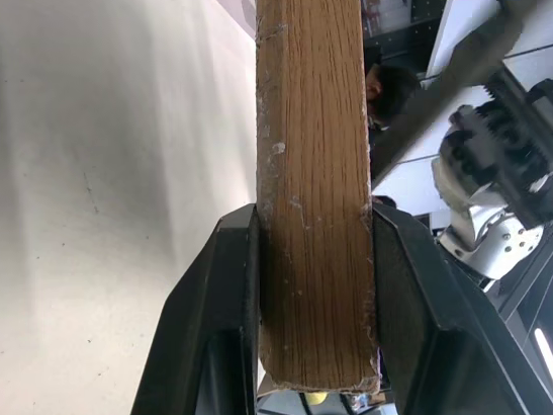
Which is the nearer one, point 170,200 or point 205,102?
point 170,200

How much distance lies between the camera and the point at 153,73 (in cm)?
25.5

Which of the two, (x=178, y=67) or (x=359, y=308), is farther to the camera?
(x=178, y=67)

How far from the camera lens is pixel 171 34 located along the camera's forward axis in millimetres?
294

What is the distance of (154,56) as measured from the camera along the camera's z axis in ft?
0.85

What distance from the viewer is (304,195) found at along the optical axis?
87 mm

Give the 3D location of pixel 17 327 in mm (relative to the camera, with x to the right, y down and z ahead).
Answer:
(-84, 39, 129)

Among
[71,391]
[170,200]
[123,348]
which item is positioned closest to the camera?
[71,391]

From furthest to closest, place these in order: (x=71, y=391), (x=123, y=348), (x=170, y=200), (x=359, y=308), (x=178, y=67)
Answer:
(x=178, y=67)
(x=170, y=200)
(x=123, y=348)
(x=71, y=391)
(x=359, y=308)

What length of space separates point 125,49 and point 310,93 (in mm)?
177

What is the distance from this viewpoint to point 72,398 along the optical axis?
5.67 inches

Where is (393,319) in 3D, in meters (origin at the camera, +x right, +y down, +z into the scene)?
(0.021, 0.020, 0.073)

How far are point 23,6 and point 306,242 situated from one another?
0.16 m

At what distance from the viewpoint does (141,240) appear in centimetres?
20.5

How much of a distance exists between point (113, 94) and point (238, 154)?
196mm

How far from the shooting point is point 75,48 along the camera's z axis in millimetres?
185

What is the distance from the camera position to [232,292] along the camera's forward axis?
6.6cm

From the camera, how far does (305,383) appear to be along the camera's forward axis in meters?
0.08

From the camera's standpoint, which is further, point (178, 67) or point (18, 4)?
point (178, 67)

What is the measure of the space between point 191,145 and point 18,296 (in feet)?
0.58

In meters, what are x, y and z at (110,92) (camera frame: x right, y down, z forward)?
(-0.086, -0.060, 0.205)

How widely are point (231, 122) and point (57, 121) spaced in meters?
0.24
